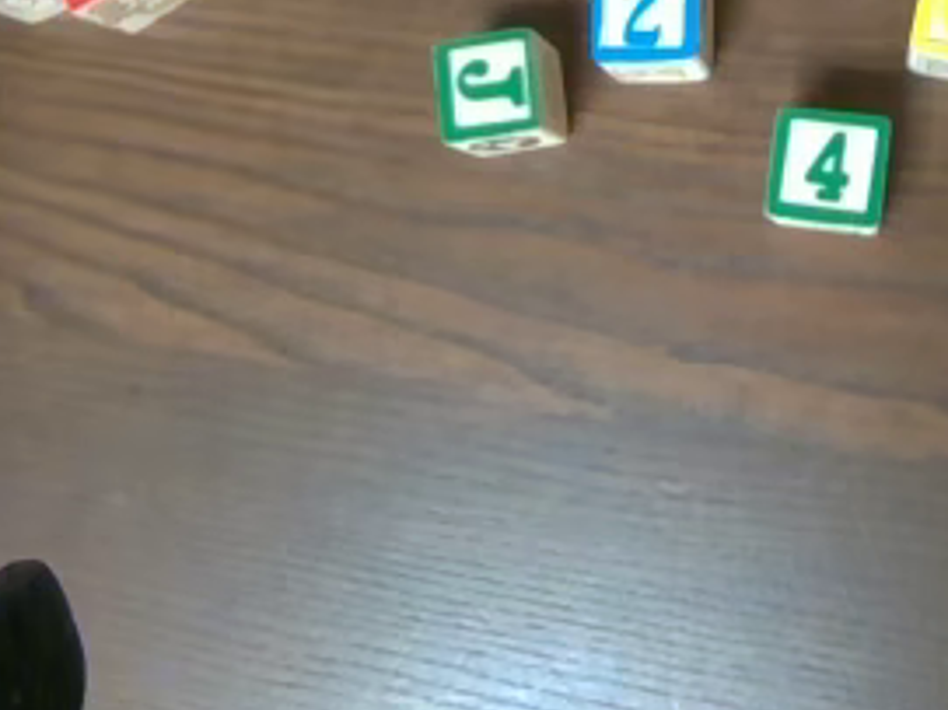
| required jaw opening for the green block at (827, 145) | 0.030m |
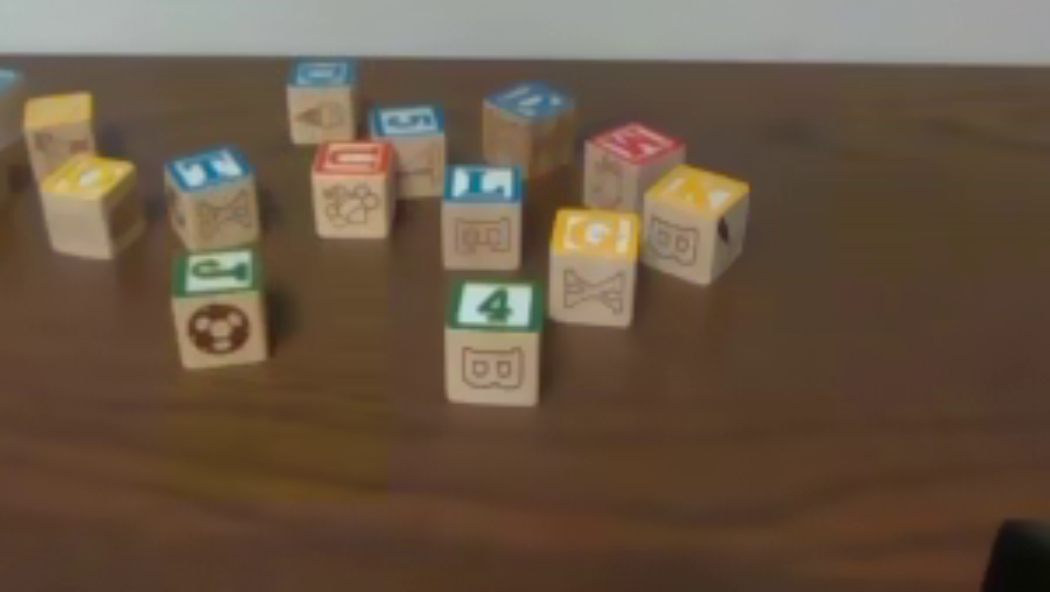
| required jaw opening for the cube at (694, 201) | 0.036m |
